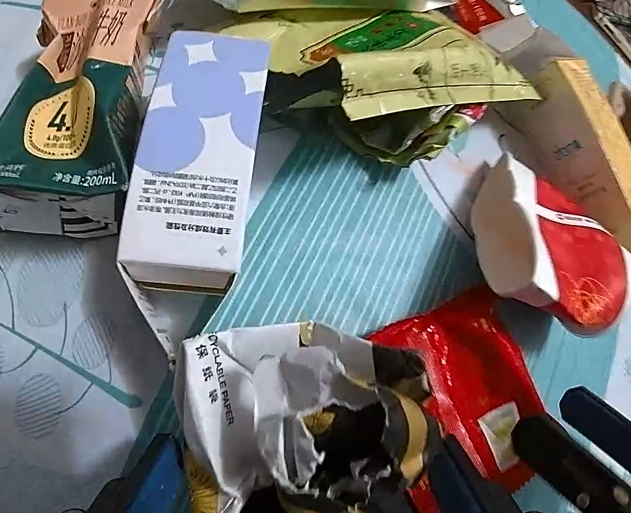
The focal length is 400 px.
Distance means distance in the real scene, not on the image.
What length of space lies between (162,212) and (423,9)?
0.153 meters

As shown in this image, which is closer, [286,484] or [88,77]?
[286,484]

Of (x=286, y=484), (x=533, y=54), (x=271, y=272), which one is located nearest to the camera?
(x=286, y=484)

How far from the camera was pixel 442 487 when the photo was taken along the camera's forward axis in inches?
3.62

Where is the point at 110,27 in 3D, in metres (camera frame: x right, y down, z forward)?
(-0.070, -0.087, 0.114)

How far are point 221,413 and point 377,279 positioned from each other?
0.086 meters

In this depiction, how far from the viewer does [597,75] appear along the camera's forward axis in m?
0.291

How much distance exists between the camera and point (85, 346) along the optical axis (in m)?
0.120

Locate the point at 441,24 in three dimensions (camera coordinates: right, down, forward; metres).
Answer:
(0.058, -0.111, 0.158)

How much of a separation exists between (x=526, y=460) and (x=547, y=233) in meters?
0.091

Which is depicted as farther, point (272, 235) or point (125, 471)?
point (272, 235)

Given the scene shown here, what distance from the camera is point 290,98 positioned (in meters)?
0.140

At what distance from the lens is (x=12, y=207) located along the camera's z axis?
10.1 cm

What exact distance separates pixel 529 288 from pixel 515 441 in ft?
0.192

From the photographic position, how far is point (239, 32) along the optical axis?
0.153m

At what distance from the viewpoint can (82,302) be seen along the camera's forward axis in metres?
0.123

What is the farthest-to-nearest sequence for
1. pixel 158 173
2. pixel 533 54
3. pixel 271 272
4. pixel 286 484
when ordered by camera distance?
pixel 533 54 → pixel 271 272 → pixel 158 173 → pixel 286 484

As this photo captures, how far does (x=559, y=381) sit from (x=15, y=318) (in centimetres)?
25.3

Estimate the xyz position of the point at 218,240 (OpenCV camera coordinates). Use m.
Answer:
(-0.026, -0.005, 0.107)

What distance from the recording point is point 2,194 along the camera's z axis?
9.4 cm

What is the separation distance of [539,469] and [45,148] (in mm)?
196

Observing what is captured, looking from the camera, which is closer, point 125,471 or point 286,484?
point 286,484

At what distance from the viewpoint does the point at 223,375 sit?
3.78 inches
